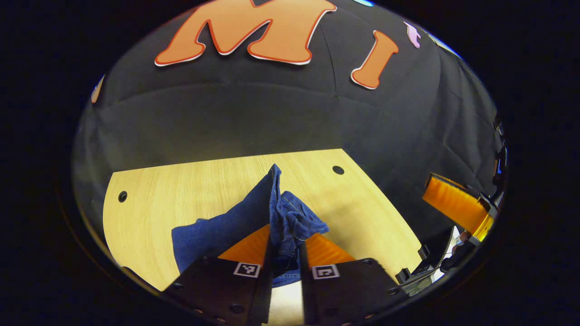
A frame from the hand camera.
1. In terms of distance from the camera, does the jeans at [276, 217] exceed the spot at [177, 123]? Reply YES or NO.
NO.
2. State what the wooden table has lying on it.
a blue denim garment
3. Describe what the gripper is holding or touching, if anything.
The gripper appears to be holding a piece of dark blue denim between its orange fingers.
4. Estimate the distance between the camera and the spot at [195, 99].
Estimated at 25.3cm.
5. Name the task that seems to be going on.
handling or folding clothing
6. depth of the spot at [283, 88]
Estimated at 31.6cm.
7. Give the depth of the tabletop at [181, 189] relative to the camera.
It's about 35.7cm away.
